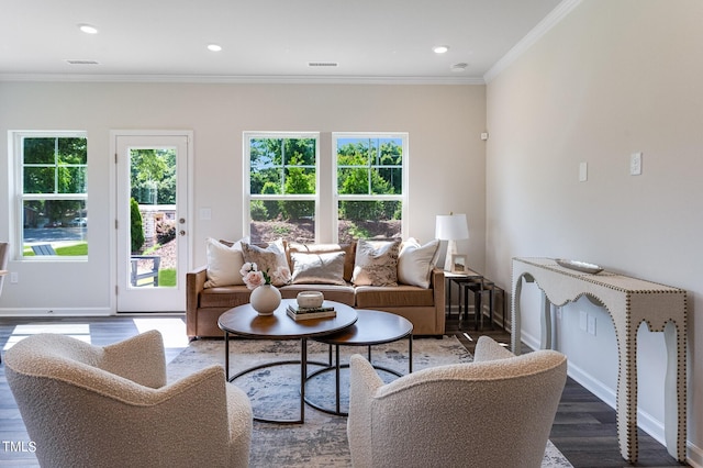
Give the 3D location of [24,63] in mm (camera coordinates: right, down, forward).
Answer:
(-3285, -1717, 4031)

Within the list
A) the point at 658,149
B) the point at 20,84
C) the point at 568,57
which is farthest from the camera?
the point at 20,84

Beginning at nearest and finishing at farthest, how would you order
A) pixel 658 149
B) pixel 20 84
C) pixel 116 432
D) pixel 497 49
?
pixel 116 432
pixel 658 149
pixel 497 49
pixel 20 84

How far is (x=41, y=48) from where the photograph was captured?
366cm

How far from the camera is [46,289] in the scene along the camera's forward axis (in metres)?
4.44

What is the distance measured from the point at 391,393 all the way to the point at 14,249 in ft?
16.9

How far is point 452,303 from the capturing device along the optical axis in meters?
4.54

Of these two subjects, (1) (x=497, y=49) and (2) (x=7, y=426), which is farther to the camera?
(1) (x=497, y=49)

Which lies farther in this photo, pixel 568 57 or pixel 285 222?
pixel 285 222

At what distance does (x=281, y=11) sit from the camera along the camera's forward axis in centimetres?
295

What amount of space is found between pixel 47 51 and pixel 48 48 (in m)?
0.07

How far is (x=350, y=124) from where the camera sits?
4484 mm

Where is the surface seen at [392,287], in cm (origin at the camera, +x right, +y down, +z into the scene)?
(39, 50, 376)

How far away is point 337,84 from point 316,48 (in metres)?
0.84

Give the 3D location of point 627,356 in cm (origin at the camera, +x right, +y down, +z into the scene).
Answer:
(125, 56, 182)

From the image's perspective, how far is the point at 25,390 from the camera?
3.37 ft

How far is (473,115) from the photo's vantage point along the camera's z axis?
453 cm

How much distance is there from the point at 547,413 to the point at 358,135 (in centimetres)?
388

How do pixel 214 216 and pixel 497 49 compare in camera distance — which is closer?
pixel 497 49

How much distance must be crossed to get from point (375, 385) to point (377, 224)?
11.2ft

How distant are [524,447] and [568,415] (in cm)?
156

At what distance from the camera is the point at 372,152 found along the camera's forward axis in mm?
4625

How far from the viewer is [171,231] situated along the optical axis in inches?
177
